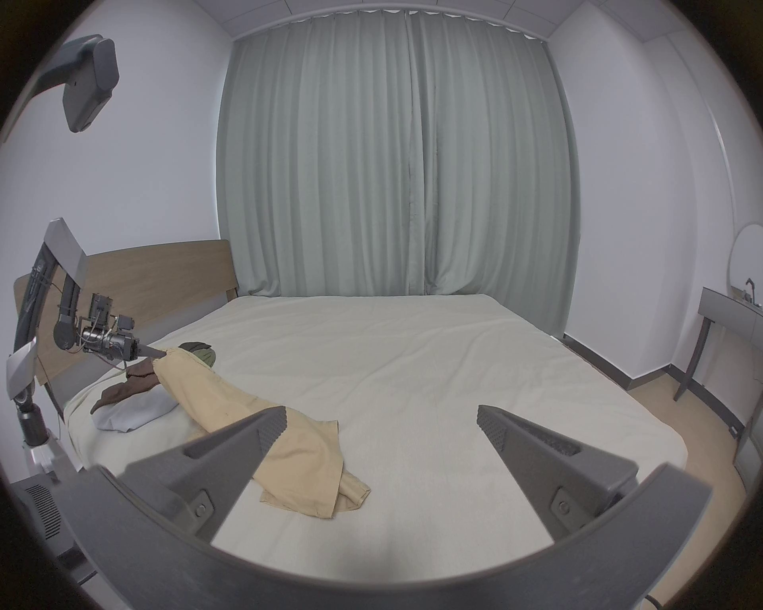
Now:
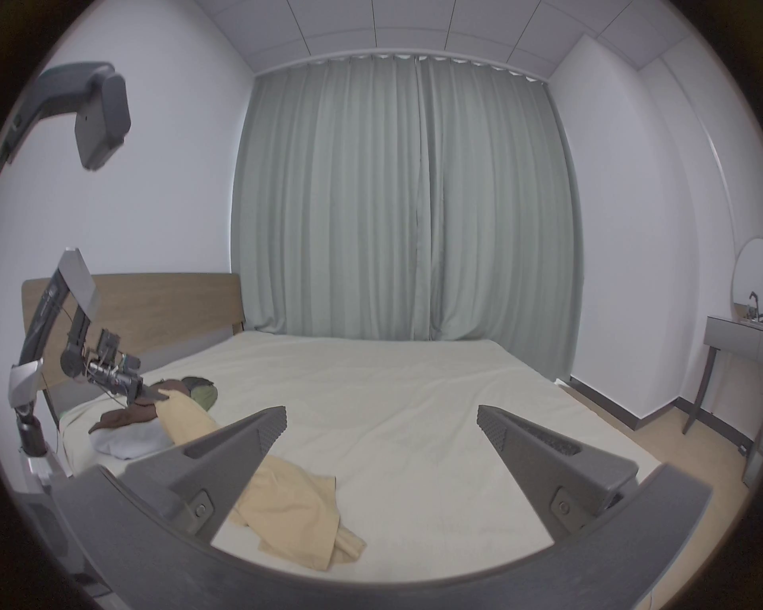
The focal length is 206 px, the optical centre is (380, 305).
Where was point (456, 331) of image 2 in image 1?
[451, 285]
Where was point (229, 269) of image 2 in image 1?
[218, 236]
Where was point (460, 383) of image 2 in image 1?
[456, 332]
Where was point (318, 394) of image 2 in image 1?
[315, 347]
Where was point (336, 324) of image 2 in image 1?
[330, 283]
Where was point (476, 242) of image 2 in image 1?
[470, 195]
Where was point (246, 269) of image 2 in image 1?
[235, 234]
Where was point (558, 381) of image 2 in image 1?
[552, 337]
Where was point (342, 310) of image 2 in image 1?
[336, 268]
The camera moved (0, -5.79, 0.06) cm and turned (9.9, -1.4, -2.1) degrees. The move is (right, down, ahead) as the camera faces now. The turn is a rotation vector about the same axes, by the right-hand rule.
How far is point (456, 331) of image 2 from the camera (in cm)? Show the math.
In image 1: (451, 285)
Lens distortion: small
Without the rotation = (451, 285) rotated by (-9.9, 1.4, 2.1) degrees = (457, 323)
Parallax in y = 323 - 331 = -8 px, too small to triangulate
Estimated depth ~ 139.7 cm
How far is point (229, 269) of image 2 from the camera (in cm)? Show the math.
In image 1: (218, 236)
Lens distortion: too large to triangulate
Estimated depth ~ 144.4 cm
